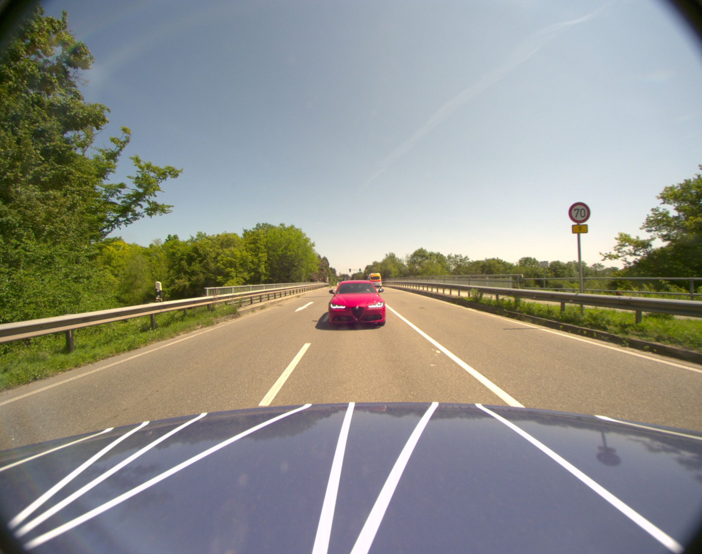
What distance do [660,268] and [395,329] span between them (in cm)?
2251

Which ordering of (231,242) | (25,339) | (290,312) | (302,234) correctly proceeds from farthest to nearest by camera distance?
(302,234)
(231,242)
(290,312)
(25,339)

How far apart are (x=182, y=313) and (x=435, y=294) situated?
14851 mm

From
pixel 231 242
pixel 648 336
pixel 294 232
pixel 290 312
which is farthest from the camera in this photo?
pixel 294 232

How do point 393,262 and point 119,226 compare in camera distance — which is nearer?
point 119,226

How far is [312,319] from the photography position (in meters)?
10.3

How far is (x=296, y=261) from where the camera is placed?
5827 cm

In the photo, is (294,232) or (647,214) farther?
(294,232)

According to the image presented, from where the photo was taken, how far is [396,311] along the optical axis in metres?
11.8

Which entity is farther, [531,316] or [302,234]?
[302,234]

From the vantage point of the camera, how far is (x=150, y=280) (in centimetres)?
4389

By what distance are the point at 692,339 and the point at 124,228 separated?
71.7 feet

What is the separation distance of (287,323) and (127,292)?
4865 centimetres

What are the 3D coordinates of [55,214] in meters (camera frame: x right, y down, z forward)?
(-8.74, -1.94, 7.27)

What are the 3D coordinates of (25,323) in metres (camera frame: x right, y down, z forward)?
(-8.06, 1.08, 6.07)

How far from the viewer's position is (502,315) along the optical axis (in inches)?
363

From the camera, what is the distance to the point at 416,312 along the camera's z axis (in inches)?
441

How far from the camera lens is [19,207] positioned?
22.2 feet

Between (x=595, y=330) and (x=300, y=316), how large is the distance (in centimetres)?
980

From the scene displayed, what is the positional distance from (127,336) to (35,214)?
446 centimetres

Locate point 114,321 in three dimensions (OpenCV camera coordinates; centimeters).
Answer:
(-537, 94, 556)

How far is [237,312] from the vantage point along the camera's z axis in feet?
33.8

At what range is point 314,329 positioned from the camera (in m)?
8.11
